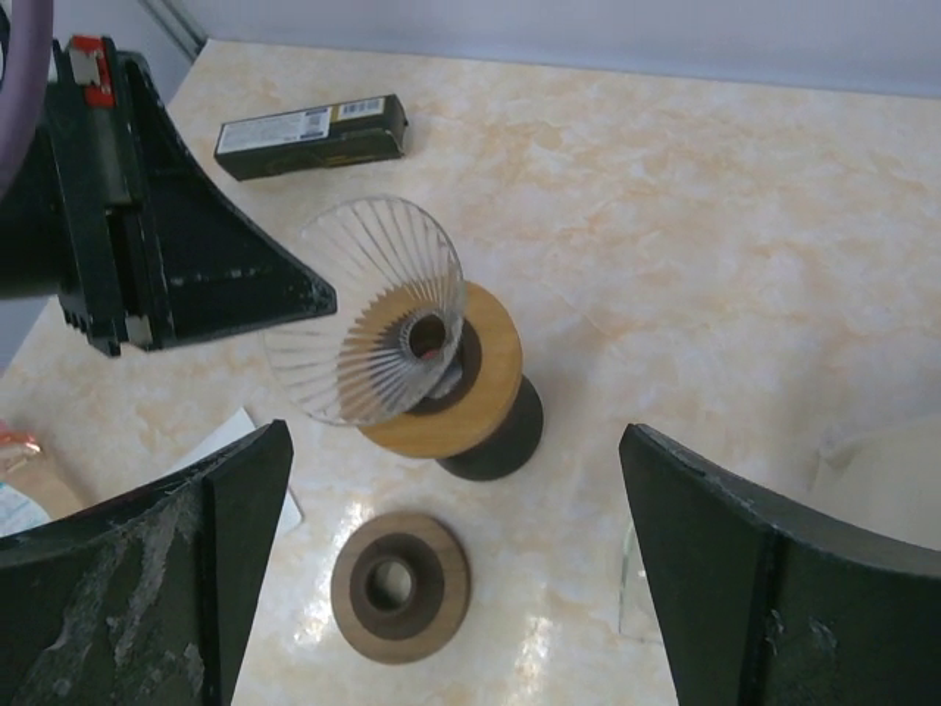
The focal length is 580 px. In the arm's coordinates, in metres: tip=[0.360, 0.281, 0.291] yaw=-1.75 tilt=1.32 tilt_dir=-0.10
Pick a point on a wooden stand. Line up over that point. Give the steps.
Wooden stand: at (481, 430)
Where the gripper would land: (564, 551)
Offset right in the picture ≈ -0.023 m
Offset up in the picture ≈ 0.044 m
Picture right, in the arm's axes = (cos(yaw), sin(yaw)) = (cos(-1.75), sin(-1.75)) = (-0.178, -0.984)
Picture up, in the arm's axes = (-sin(yaw), cos(yaw)) = (0.984, -0.178)
Move = offset right * picture right + offset up * picture up = -0.023 * (-0.178, -0.984) + 0.044 * (0.984, -0.178) = (0.047, 0.015) m
Target = tip + move = (0.360, 0.281) + (0.047, 0.015) = (0.407, 0.296) m
Distance to move = sqrt(0.047^2 + 0.015^2) = 0.049 m
Lined up before moving (within 0.02 m)? 0.049 >= 0.02, so no
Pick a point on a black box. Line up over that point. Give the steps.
Black box: at (358, 131)
Where the gripper would land: (564, 551)
Offset right in the picture ≈ -0.157 m
Offset up in the picture ≈ 0.360 m
Picture right, in the arm's axes = (cos(yaw), sin(yaw)) = (cos(-1.75), sin(-1.75)) = (-0.178, -0.984)
Picture up, in the arm's axes = (-sin(yaw), cos(yaw)) = (0.984, -0.178)
Move = offset right * picture right + offset up * picture up = -0.157 * (-0.178, -0.984) + 0.360 * (0.984, -0.178) = (0.382, 0.090) m
Target = tip + move = (0.360, 0.281) + (0.382, 0.090) = (0.742, 0.371) m
Distance to move = sqrt(0.382^2 + 0.090^2) = 0.392 m
Lined up before moving (within 0.02 m)? 0.392 >= 0.02, so no
